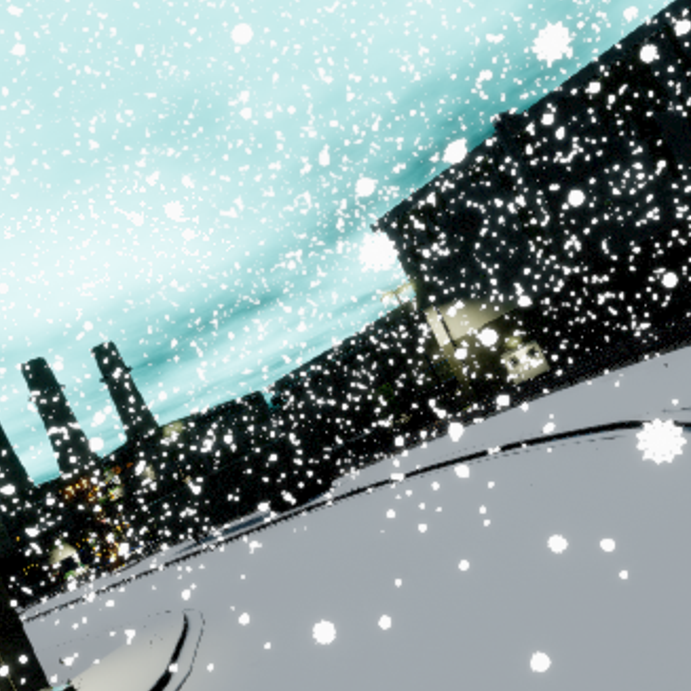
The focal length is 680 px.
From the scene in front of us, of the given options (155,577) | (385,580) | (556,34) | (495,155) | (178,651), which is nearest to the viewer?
(556,34)

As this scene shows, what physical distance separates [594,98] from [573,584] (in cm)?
3917

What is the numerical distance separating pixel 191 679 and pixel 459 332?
39962mm

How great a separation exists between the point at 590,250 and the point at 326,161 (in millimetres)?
37445

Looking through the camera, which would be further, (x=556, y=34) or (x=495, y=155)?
(x=495, y=155)

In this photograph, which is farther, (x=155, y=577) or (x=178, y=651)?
(x=155, y=577)

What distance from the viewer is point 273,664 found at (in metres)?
11.0

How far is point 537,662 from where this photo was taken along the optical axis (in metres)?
4.95

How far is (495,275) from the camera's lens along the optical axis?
47.4 m

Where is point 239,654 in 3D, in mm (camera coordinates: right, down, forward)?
(-1960, 5896, 12695)

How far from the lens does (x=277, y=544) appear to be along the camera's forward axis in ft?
85.9

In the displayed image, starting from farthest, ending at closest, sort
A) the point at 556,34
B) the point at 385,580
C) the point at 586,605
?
1. the point at 385,580
2. the point at 586,605
3. the point at 556,34

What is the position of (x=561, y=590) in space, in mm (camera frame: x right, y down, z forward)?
(2730, 3092, 8175)

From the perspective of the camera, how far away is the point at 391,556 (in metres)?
14.5

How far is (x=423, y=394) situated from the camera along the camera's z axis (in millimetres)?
52107

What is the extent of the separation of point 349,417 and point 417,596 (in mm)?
37345

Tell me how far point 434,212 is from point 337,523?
1216 inches

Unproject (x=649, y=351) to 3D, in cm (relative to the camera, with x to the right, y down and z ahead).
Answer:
(1286, 33, 2766)

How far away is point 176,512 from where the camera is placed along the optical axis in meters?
42.8

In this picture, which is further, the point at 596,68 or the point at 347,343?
the point at 347,343

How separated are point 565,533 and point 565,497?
221 cm

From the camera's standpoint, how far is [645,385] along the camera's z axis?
62.9 ft

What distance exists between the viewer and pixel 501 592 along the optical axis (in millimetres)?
9128
